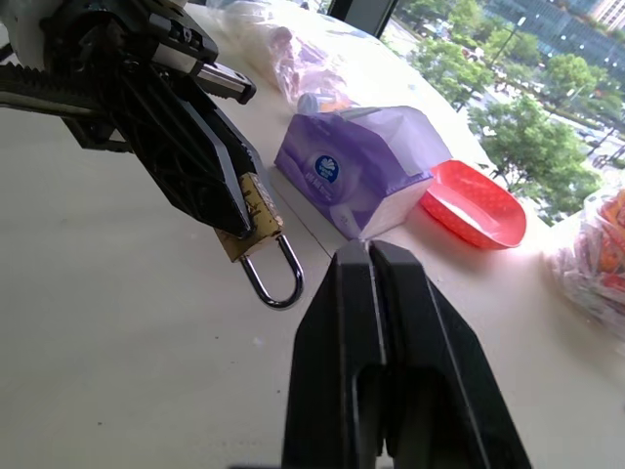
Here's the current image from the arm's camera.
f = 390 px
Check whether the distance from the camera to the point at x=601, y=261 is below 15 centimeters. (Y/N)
N.
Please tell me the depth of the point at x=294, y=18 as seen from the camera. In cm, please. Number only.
49.3
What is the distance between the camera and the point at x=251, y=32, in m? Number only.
0.480
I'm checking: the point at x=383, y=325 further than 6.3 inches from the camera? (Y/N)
N.
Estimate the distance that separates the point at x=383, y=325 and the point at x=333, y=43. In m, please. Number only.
0.484
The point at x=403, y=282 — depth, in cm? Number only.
7.1
